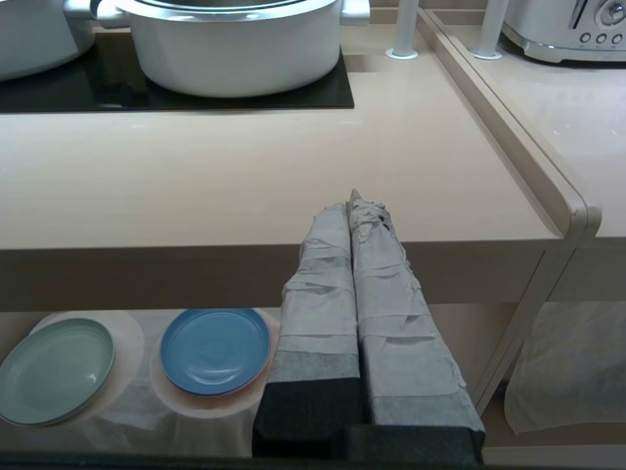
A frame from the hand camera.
1. For the log: distance between the blue plate at x=214, y=349 and the surface at x=68, y=66? (Unit: centimeters) No need to be exact. Leave out the unit.
53
2. What's the depth to the blue plate at x=214, y=349? (Unit: centimeters) No need to be exact. Leave out the unit.
75
3. Is the surface at x=451, y=301 located more distant from the camera compared to the mint-green plate at x=52, y=371?
No
4. Who's closer to the camera, the surface at x=546, y=146 or the surface at x=93, y=386?
surface at x=546, y=146
5. Need depth of the surface at x=32, y=277 from the camera. (Unit: centimeters) No need to be exact. Leave out the unit.
38
